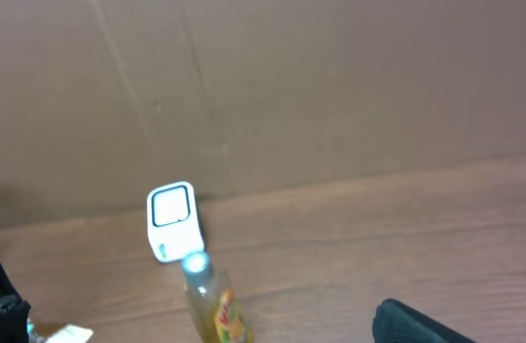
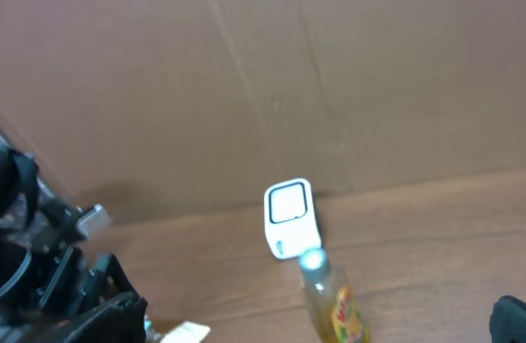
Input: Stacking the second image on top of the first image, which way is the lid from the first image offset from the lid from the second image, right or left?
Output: left
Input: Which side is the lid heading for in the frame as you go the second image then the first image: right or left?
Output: left
